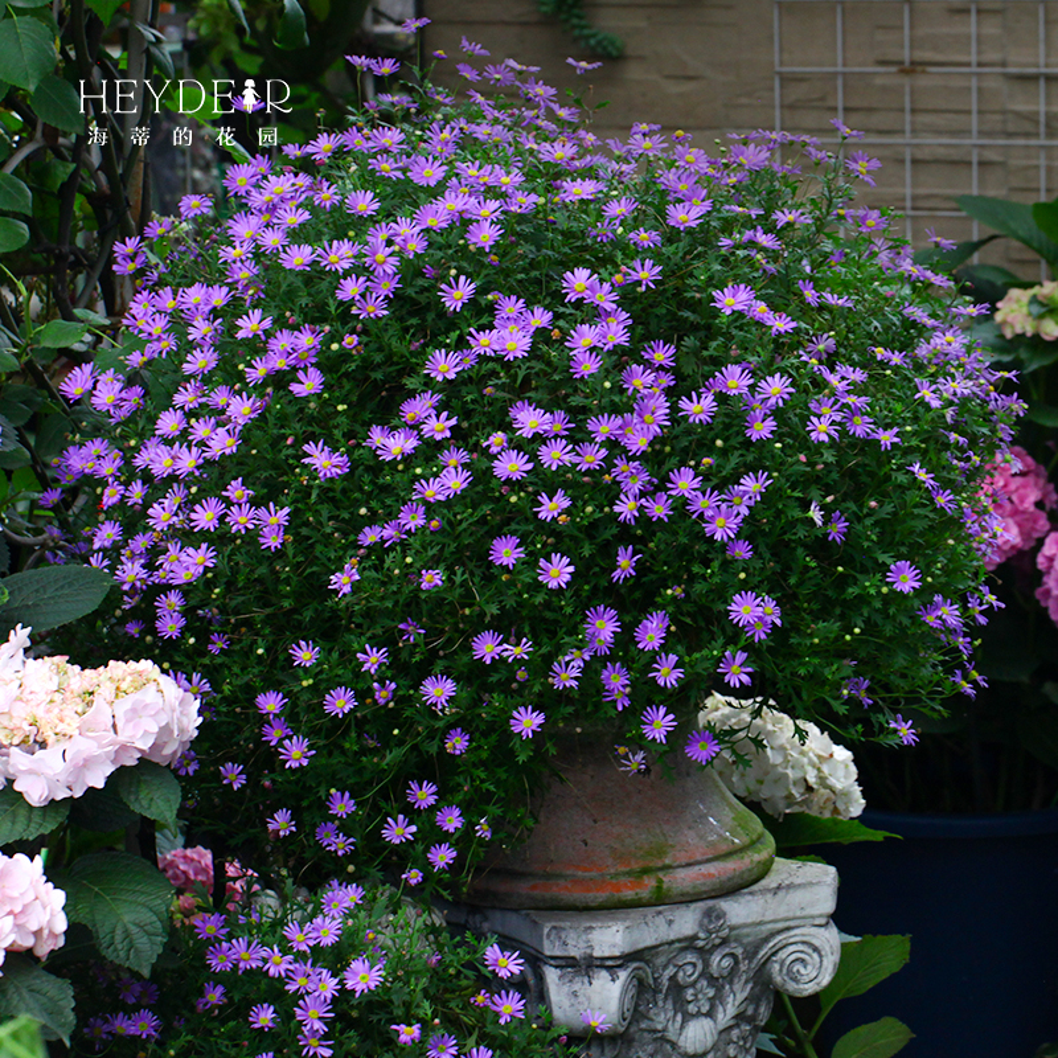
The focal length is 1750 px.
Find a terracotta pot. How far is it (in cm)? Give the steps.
Position in the image: (627, 837)
Opposite edges: (484, 864), (762, 824)
Size in pixels = sqrt((762 - 484)^2 + (864 - 824)^2) = 281 px
Physical size ≈ 21.2 cm
Depth = focal length * physical size / size in pixels = 1750 * 21.2 / 281 = 132.0 cm
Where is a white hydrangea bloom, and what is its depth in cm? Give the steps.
Position in the image: (784, 763)
Opposite edges: (700, 714), (862, 808)
Size in pixels = sqrt((862 - 700)^2 + (808 - 714)^2) = 187 px
Physical size ≈ 17.5 cm
Depth = focal length * physical size / size in pixels = 1750 * 17.5 / 187 = 163.8 cm
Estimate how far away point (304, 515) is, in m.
1.266
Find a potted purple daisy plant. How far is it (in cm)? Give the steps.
Position in the image: (524, 471)
Opposite edges: (61, 550), (1013, 398)
Size in pixels = sqrt((1013 - 61)^2 + (550 - 398)^2) = 964 px
Physical size ≈ 70.4 cm
Depth = focal length * physical size / size in pixels = 1750 * 70.4 / 964 = 127.8 cm
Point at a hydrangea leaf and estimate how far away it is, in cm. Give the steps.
Position in the image: (119, 906)
Opposite edges: (82, 856), (156, 958)
Size in pixels = sqrt((156 - 82)^2 + (958 - 856)^2) = 126 px
Physical size ≈ 8.4 cm
Depth = focal length * physical size / size in pixels = 1750 * 8.4 / 126 = 116.7 cm
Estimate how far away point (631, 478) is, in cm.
122.6
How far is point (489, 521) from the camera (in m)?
1.246
